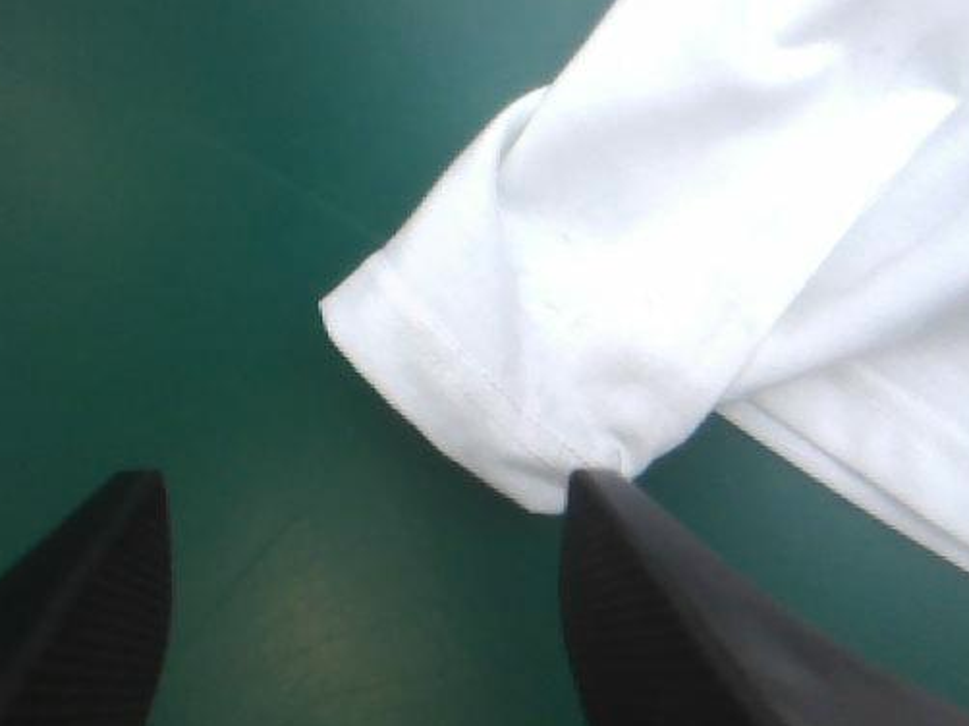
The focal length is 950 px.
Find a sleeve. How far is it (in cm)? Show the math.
Location: (587, 280)
Endpoints: (584, 46), (821, 262)
Span in the image = √((821 − 584)² + (262 − 46)²) = 321 px
Actual span ≈ 7.5 cm
Depth = focal length × actual span ÷ span in the image = 950 × 7.5 ÷ 321 = 22.2 cm
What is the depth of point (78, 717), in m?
0.087
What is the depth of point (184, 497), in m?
0.271
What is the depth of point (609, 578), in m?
0.101
